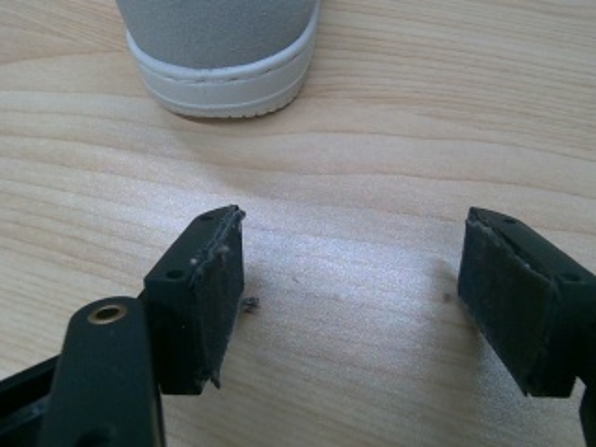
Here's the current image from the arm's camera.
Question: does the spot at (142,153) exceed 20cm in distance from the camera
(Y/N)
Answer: N

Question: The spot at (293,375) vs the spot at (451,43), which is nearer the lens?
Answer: the spot at (293,375)

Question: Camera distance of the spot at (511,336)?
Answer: 7.2cm

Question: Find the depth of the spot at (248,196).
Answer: 12.1cm

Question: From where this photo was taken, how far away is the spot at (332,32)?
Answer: 15.7cm

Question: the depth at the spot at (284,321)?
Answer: 10.2cm

